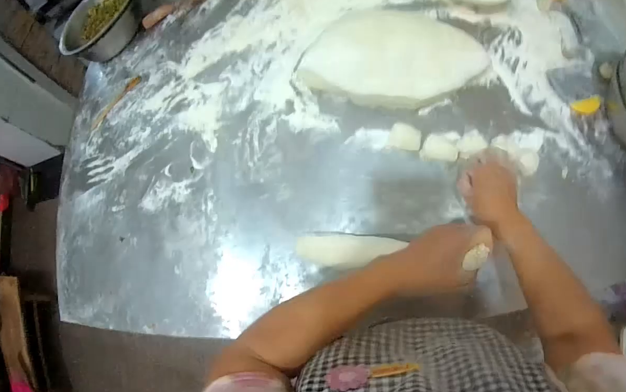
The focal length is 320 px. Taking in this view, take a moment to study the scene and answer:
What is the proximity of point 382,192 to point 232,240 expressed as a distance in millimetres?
271

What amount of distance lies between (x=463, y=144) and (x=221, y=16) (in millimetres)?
626

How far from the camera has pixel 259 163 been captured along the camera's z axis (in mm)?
567

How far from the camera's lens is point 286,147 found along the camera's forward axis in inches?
22.26

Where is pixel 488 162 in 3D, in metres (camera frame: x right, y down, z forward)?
(0.257, -0.053, 0.426)

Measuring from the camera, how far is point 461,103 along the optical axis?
0.532 metres

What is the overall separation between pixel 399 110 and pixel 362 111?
0.216ft

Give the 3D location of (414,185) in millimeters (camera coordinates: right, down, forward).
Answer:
(169, -18, 522)

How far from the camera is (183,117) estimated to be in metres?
0.621

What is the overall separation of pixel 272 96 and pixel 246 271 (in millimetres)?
320

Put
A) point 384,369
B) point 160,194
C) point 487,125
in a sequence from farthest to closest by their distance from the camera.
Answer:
point 160,194, point 487,125, point 384,369

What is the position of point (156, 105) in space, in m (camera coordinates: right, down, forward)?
(-0.361, -0.201, 0.646)

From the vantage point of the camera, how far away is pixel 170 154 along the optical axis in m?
0.606

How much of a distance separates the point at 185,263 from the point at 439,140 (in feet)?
1.636

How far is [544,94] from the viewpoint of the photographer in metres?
0.504

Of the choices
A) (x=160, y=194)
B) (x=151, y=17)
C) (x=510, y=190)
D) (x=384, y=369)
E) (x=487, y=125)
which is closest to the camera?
(x=384, y=369)

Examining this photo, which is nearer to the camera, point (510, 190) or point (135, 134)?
point (510, 190)

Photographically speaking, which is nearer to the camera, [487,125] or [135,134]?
[487,125]

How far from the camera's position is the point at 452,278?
323 millimetres

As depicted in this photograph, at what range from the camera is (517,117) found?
1.665ft

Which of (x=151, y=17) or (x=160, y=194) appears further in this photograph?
(x=151, y=17)

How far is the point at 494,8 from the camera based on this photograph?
1.847ft

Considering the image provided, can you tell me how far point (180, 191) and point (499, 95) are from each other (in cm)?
63.6
